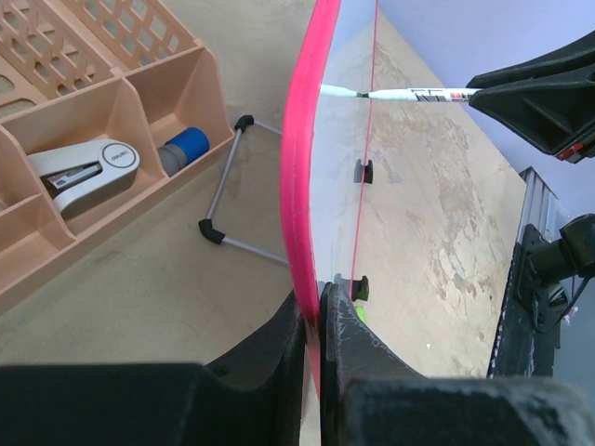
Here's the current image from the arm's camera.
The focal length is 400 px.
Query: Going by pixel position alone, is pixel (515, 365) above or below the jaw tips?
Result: Below.
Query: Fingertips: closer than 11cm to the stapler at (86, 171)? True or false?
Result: false
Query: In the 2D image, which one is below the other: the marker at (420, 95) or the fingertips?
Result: The fingertips.
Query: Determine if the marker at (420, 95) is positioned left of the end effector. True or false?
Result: false
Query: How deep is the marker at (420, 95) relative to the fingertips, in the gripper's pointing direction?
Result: Approx. 0.194m.
